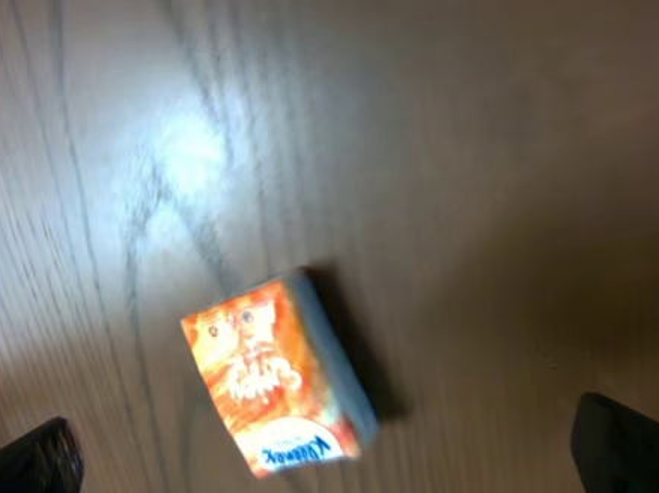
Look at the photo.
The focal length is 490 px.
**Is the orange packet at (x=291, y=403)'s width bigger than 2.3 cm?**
Yes.

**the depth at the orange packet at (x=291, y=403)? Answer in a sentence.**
In camera coordinates, the orange packet at (x=291, y=403) has a depth of 0.182 m.

